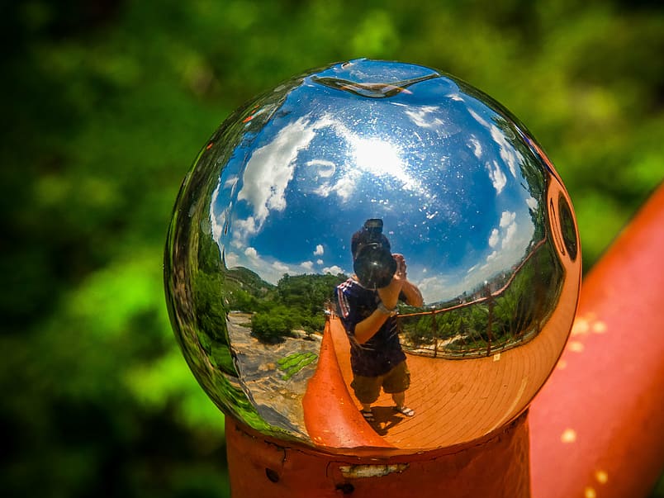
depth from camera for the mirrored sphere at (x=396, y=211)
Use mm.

281 millimeters.

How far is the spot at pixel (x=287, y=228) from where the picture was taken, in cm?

28.3 centimeters.

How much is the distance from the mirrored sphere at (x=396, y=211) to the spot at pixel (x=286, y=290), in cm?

3.2 centimeters.

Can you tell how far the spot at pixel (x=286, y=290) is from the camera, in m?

0.285 meters.

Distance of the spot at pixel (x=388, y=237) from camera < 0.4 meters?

Yes.

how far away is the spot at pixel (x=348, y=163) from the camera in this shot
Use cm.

28.6 centimeters.

